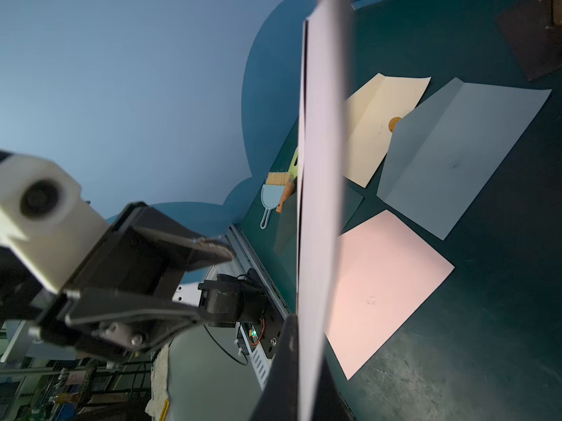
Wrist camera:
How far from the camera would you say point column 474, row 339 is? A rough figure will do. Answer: 271 millimetres
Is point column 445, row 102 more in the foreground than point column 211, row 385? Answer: yep
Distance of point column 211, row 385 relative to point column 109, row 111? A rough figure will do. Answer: 667 millimetres
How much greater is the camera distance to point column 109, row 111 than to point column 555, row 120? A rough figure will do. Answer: 299 millimetres
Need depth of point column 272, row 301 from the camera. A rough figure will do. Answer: 541 millimetres
